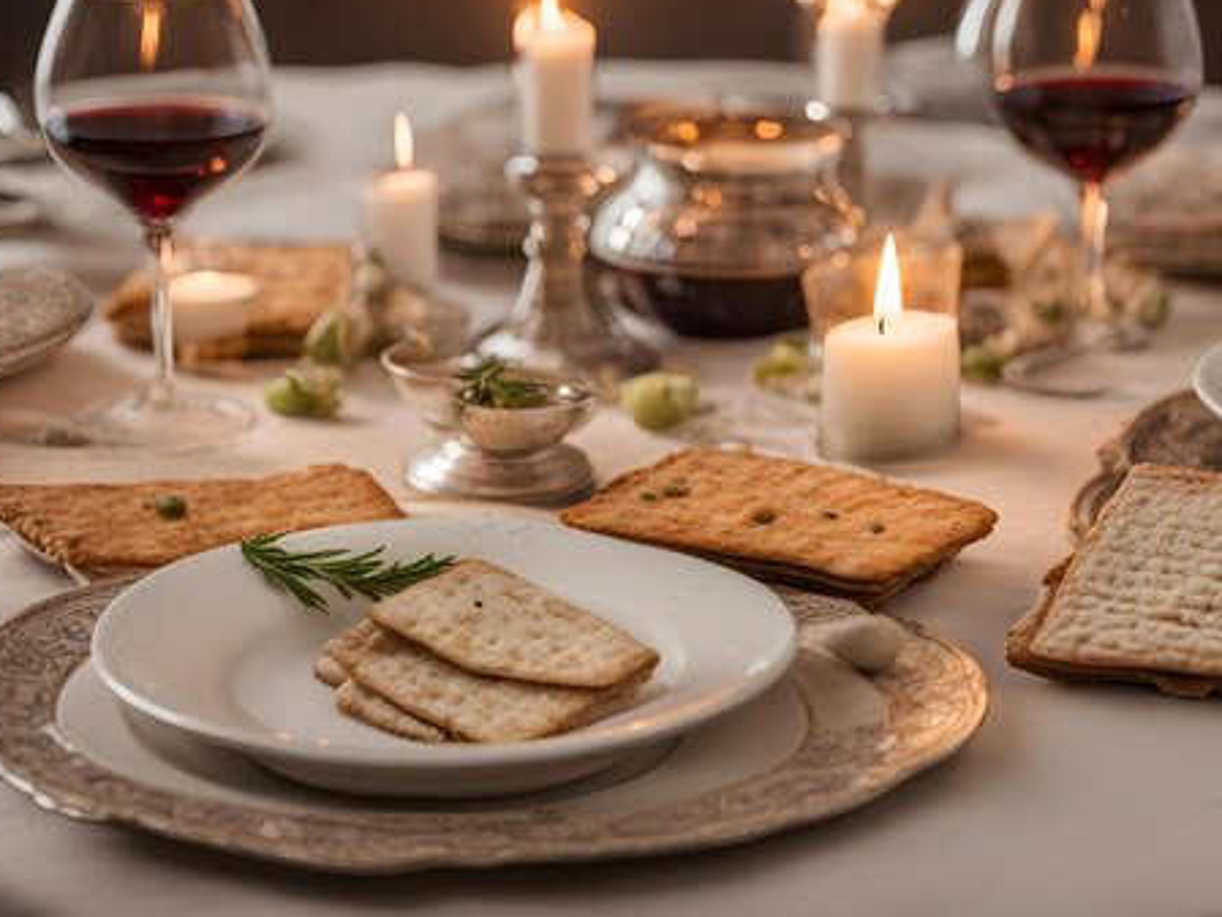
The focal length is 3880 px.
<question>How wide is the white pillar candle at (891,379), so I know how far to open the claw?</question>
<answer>About 0.05 m</answer>
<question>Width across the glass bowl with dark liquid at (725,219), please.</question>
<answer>About 0.12 m</answer>
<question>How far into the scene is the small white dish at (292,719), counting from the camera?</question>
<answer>About 1.22 m</answer>
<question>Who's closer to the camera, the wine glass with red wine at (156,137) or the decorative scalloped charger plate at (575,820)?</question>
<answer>The decorative scalloped charger plate</answer>
